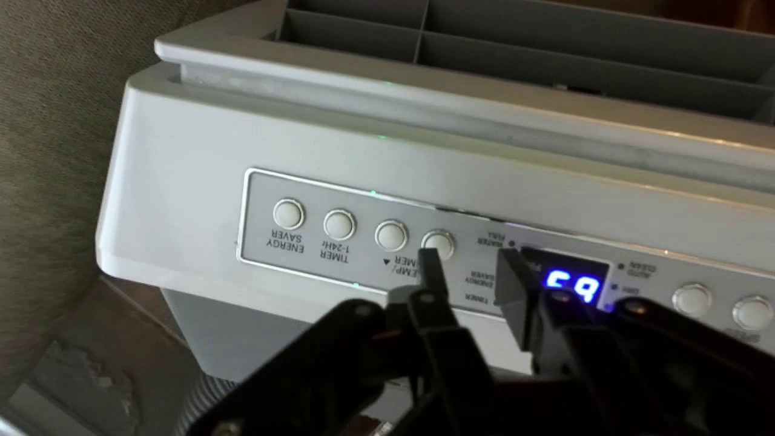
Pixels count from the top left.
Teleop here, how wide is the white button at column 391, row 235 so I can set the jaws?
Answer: around 0.015 m
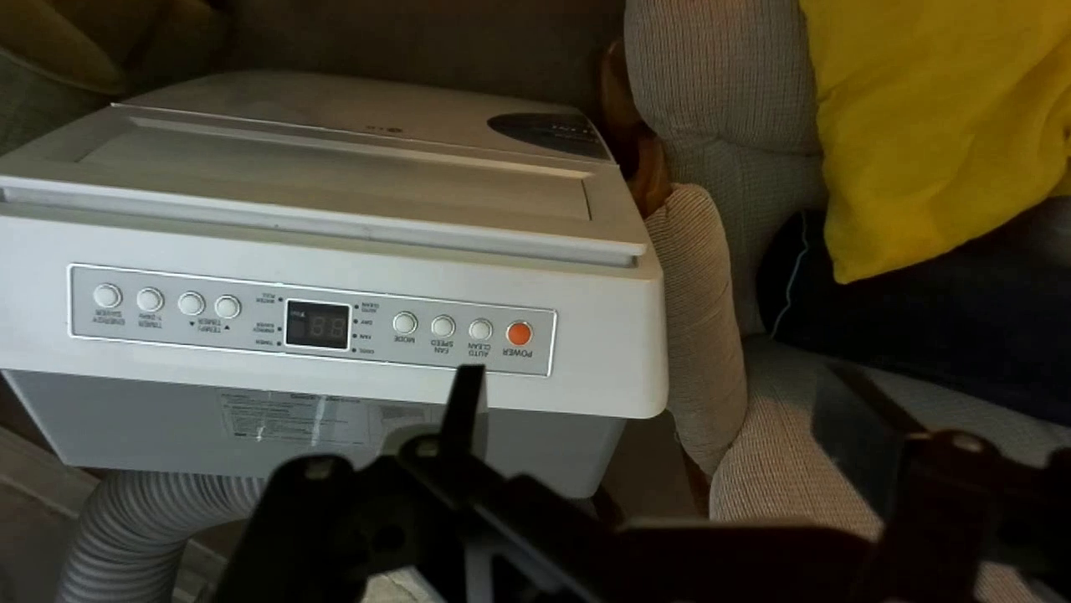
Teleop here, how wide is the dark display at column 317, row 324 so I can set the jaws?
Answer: around 0.040 m
